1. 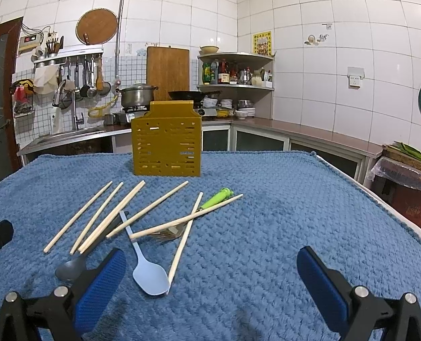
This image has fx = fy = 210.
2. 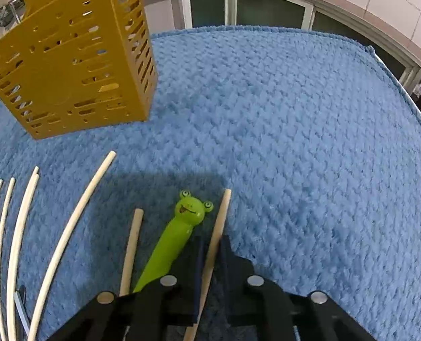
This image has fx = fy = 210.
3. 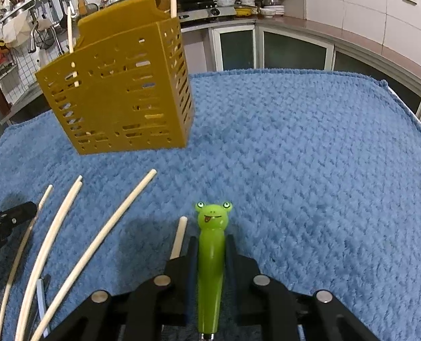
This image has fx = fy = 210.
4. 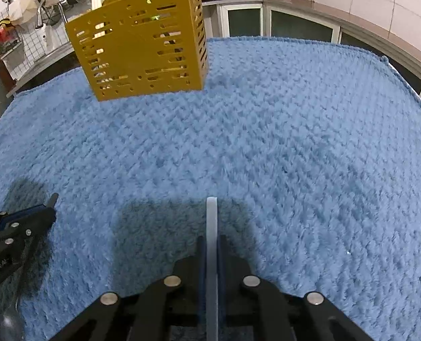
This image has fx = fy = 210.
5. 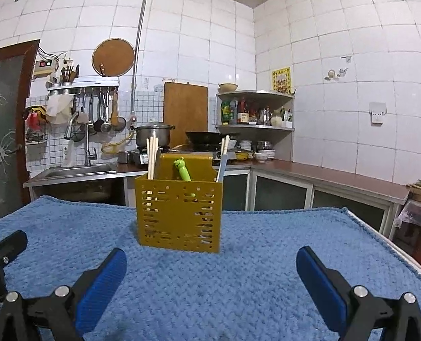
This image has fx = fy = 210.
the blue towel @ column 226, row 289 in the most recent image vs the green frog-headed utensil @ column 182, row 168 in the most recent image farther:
The green frog-headed utensil
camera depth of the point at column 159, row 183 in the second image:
14.4 cm
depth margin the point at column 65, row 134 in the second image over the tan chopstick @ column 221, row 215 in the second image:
4.5 cm
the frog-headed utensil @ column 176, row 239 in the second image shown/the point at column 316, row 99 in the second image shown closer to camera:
The frog-headed utensil @ column 176, row 239 in the second image shown
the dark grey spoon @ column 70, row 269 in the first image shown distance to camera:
17.2 cm
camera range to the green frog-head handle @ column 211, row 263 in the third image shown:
10.4 cm
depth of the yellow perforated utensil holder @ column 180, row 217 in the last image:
34.2 cm
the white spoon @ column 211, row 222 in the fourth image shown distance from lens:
12.5 cm
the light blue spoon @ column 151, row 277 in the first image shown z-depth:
17.8 cm
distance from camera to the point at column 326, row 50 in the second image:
25.4 cm
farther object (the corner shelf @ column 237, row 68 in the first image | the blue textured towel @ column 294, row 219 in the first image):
The corner shelf
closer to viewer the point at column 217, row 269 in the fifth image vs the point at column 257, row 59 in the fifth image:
The point at column 217, row 269 in the fifth image
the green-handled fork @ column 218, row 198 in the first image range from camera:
33.8 cm
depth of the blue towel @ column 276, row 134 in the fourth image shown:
17.5 cm
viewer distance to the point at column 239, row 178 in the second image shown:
14.5 cm
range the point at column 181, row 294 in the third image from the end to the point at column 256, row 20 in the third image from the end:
136.5 cm
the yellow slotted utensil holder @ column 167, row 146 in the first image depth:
43.0 cm
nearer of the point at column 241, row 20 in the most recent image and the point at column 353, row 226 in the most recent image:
The point at column 353, row 226 in the most recent image
